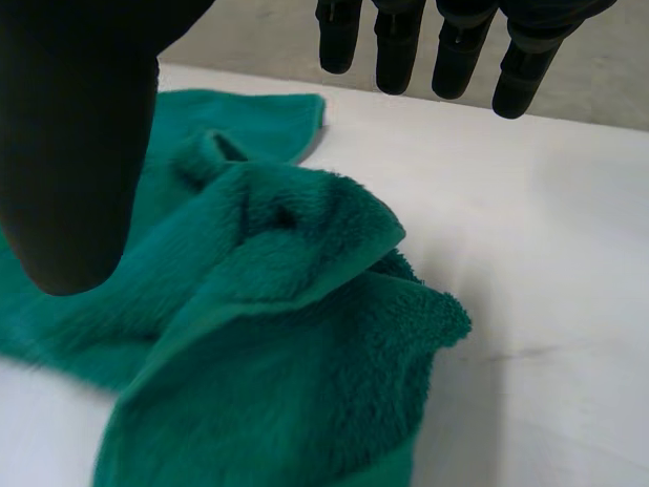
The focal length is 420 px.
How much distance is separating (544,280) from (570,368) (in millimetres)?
70

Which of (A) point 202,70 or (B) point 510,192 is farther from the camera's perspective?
(A) point 202,70

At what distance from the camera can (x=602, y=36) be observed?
523 millimetres

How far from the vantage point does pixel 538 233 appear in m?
0.295

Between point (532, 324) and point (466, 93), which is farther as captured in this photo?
point (466, 93)

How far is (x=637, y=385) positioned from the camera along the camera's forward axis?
0.606 ft

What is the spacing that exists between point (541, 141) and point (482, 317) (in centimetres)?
35.3

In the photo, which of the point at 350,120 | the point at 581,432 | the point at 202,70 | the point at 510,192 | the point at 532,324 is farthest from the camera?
the point at 202,70

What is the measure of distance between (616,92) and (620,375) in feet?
1.666

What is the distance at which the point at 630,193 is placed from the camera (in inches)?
14.15

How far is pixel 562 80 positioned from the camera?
563 mm

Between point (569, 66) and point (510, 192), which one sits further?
point (569, 66)

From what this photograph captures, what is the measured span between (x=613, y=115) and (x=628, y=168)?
19.3 centimetres

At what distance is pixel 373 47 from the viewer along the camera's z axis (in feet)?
2.100

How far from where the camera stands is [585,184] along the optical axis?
374 mm

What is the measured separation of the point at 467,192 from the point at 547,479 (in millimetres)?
244

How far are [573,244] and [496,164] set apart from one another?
0.149m

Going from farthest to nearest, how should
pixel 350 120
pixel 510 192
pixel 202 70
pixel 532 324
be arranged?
pixel 202 70
pixel 350 120
pixel 510 192
pixel 532 324

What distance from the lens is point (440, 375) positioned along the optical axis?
0.185 m

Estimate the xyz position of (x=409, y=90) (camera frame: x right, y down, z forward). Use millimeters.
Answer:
(133, -240, 648)

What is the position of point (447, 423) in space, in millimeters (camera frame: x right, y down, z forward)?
(49, 71, 165)

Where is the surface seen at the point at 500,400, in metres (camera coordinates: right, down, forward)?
(0.074, 0.066, 0.175)

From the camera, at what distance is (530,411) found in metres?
0.171
